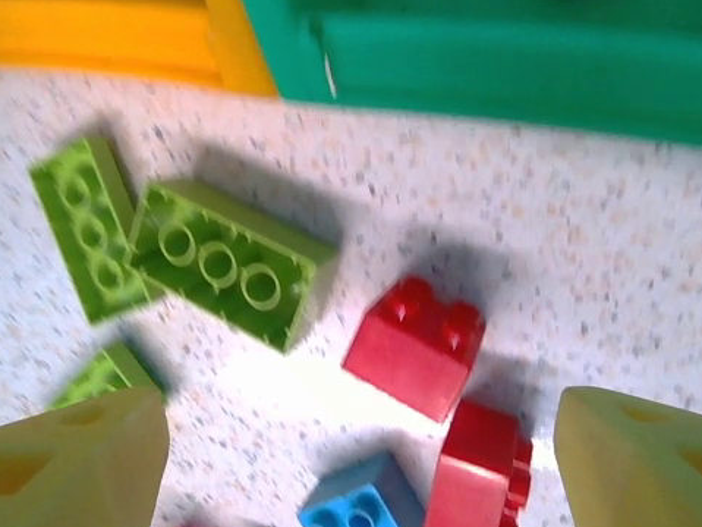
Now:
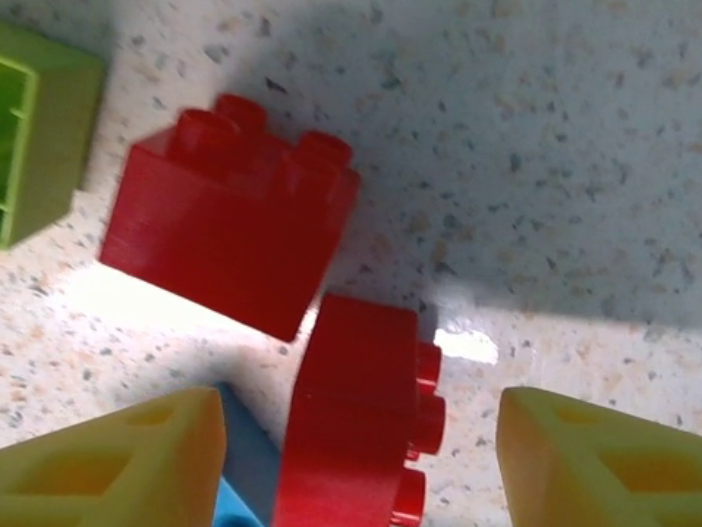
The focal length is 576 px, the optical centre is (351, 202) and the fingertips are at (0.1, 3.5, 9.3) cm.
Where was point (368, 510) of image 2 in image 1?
out of view
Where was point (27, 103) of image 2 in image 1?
[309, 280]
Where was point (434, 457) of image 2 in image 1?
[522, 512]
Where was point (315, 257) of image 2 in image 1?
[456, 380]
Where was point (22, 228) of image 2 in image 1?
[293, 343]
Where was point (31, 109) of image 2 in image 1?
[311, 284]
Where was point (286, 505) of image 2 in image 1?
out of view
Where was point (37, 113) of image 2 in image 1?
[313, 286]
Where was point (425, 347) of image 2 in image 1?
[523, 441]
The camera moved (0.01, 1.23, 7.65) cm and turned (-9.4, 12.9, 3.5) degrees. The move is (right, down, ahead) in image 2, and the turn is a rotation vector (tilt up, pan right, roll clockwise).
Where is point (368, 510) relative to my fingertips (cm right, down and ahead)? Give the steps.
In image 1: out of view, so can't triangulate
Depth by eye ≈ 8.7 cm
Right of the camera = (x − centre x) × depth / focal length = (368 − 351) × 8.7 / 576 = 0.3 cm
Down from the camera = (y − centre y) × depth / focal length = (510 − 202) × 8.7 / 576 = 4.7 cm
Offset = (right, down, depth) − fingertips = (0.3, 4.7, 8.7) − (0.1, 3.5, 9.3) = (0.2, 1.2, -0.6) cm
Between the fingers? yes
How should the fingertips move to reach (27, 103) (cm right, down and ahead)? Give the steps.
In image 1: (309, 280)
Lens distortion: small
Corrected for the turn = (309, 280) rotated by (9.4, -12.9, -3.5) degrees = (177, 193)
Disparity in x = 177 − 27 = 150 px
Pixels from centre = 177 − 351 = -174 px
Depth = (focal length × move right − pixels from centre × move ahead) / disparity = (576 × 0.01 − (-174) × 7.65) / 150 = (5.76 − (-1331.1)) / 150 = 1336.86 / 150 = 8.9 cm
Right of the camera = (x − centre x) × depth / focal length = (27 − 351) × 8.9 / 576 = -5.0 cm
Down from the camera = (y − centre y) × depth / focal length = (103 − 202) × 8.9 / 576 = -1.5 cm
Offset = (right, down, depth) − fingertips = (-5.0, -1.5, 8.9) − (0.1, 3.5, 9.3) = (-5.1, -5.0, -0.4) cm
Between the fingers? no
